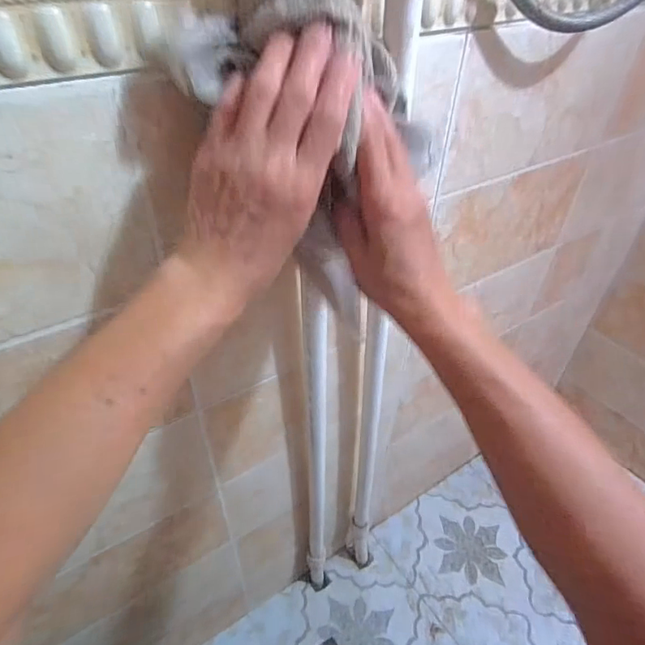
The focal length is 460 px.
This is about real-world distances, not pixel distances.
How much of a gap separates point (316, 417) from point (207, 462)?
138 millimetres

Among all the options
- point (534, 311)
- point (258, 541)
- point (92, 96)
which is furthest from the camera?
point (534, 311)

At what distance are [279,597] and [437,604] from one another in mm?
297

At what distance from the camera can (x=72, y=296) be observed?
0.330 metres

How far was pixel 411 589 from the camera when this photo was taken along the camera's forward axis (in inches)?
33.63

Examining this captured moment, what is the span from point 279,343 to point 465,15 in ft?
1.082

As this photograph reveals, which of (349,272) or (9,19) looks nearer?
(9,19)

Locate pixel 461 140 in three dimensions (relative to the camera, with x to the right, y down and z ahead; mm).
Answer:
(139, -181, 483)

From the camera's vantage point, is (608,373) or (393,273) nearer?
(393,273)

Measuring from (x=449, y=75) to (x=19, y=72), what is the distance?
1.107ft

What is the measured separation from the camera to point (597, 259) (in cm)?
84.6

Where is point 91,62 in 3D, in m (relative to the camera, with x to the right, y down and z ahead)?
(-0.131, -0.146, 0.271)

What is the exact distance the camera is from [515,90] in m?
0.492

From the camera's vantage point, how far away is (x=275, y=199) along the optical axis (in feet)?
0.893

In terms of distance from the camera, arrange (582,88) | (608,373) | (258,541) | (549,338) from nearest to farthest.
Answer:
(582,88) → (258,541) → (549,338) → (608,373)

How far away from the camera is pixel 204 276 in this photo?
0.913 ft

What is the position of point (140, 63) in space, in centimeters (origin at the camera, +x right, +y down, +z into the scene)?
(-10.8, -15.3, 28.5)

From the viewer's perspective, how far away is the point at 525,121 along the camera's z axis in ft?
1.718

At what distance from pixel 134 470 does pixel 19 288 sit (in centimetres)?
23.0

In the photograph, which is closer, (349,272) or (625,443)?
(349,272)

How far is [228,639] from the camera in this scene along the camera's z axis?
0.774m

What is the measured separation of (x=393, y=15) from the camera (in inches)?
12.85

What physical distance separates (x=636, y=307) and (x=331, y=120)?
0.895 metres
